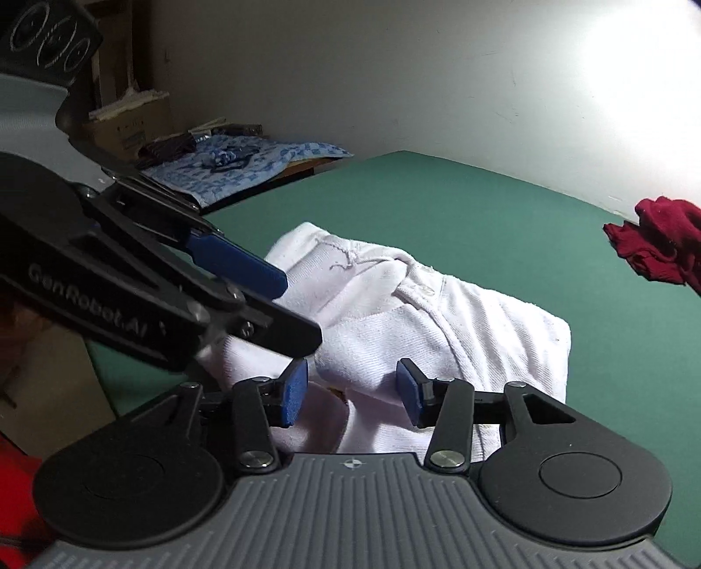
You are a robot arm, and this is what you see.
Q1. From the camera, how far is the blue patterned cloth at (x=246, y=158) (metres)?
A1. About 0.772 m.

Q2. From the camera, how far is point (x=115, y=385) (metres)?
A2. About 0.202 m.

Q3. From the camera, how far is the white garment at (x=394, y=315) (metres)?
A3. About 0.185 m.

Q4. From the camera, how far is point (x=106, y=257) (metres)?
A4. About 0.063 m.

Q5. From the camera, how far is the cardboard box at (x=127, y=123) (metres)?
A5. About 0.918 m.

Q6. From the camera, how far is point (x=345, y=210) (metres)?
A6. About 0.461 m.

